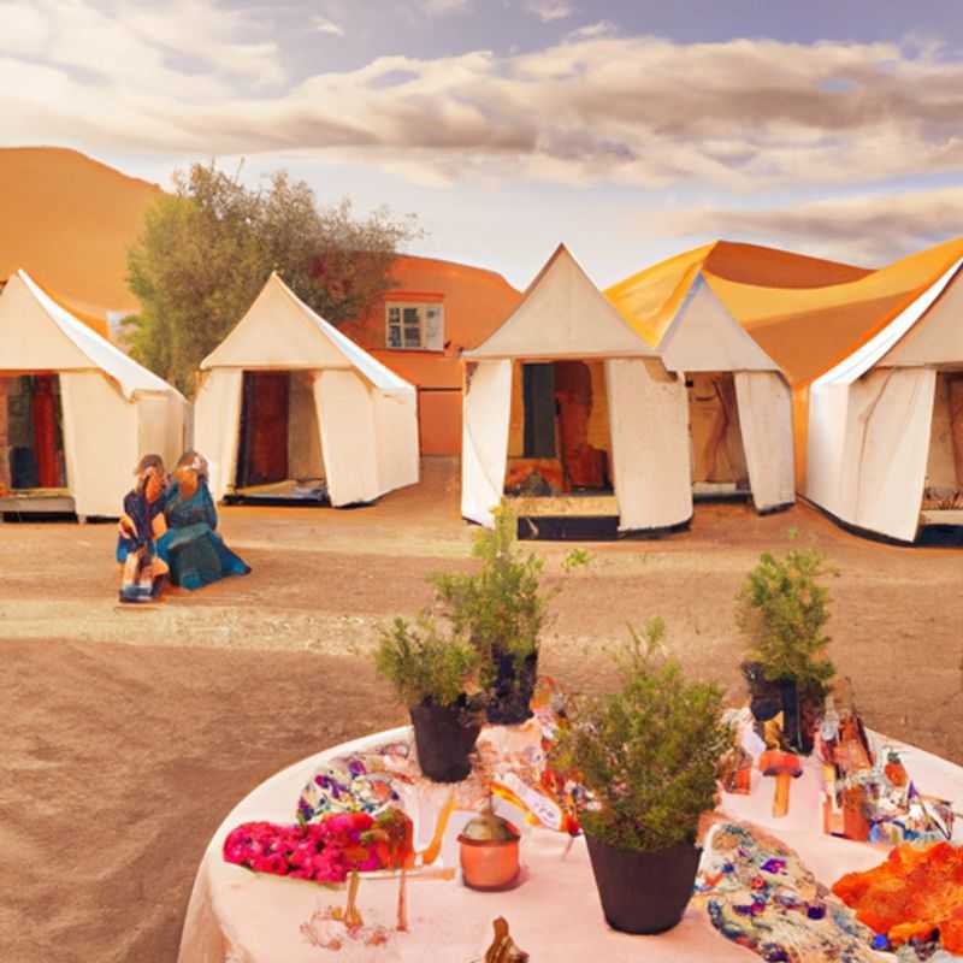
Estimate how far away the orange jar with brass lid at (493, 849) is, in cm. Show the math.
Opposite edges: (488, 808), (488, 892)
Actual size ~ 22.2 cm
Size in pixels = 892 - 808 = 84 px
Focal length ~ 1080 px
Depth = focal length * actual size / size in pixels = 1080 * 22.2 / 84 = 285.4 cm
